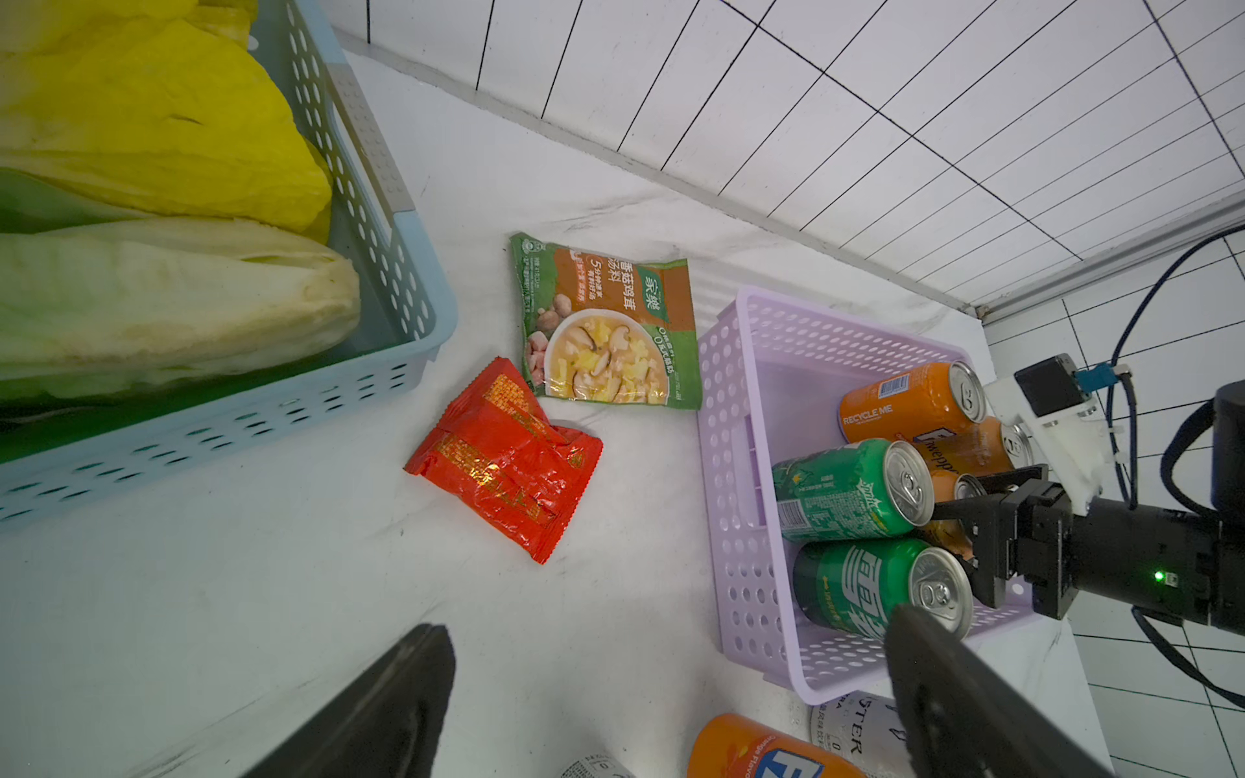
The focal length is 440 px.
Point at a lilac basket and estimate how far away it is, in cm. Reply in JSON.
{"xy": [788, 354], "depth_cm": 42.2}
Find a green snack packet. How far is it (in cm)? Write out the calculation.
Location: (607, 312)
Endpoints: (600, 401), (610, 257)
Size in pixels = √((610 - 600)² + (401 - 257)²) = 144 px
Actual size ≈ 11.2 cm
Depth = focal length × actual size / size in pixels = 440 × 11.2 / 144 = 34.2 cm
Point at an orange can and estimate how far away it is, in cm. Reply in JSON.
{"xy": [927, 403], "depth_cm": 37.4}
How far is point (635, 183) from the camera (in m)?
0.415
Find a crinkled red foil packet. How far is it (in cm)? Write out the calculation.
Location: (516, 465)
Endpoints: (447, 408), (578, 500)
Size in pixels = √((578 - 447)² + (500 - 408)²) = 160 px
Actual size ≈ 9.8 cm
Depth = focal length × actual size / size in pixels = 440 × 9.8 / 160 = 26.9 cm
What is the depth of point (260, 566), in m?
0.211
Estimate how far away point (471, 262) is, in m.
0.309
